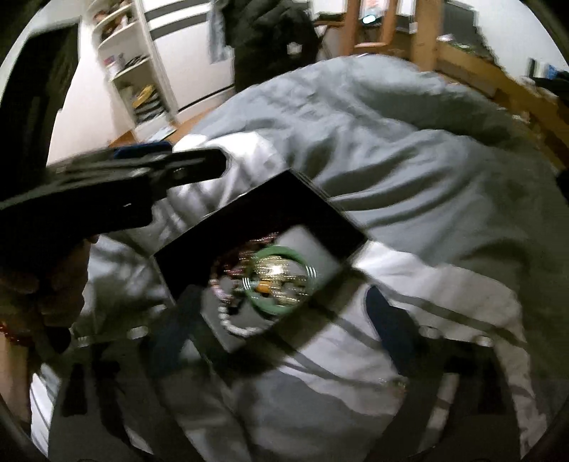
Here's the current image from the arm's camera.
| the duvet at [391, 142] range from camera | 26.8 cm |
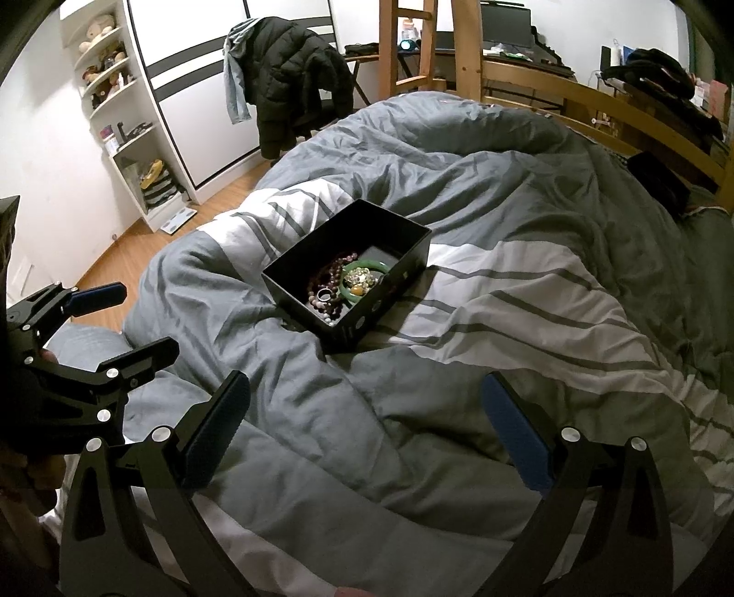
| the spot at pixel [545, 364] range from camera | 24.8 cm |
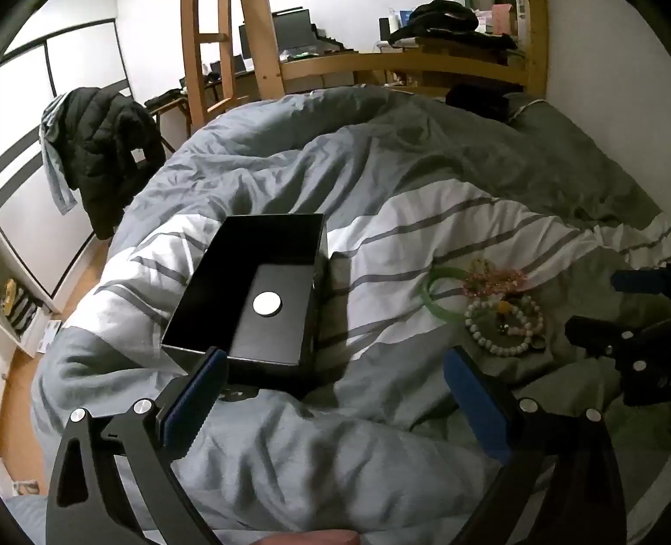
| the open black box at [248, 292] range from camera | 29.6 cm |
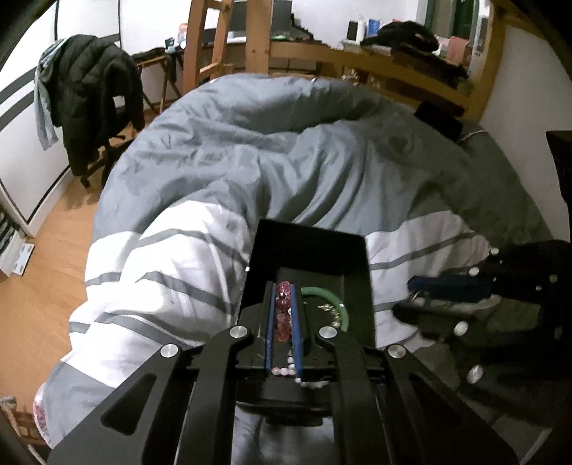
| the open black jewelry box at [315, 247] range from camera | 24.2 cm |
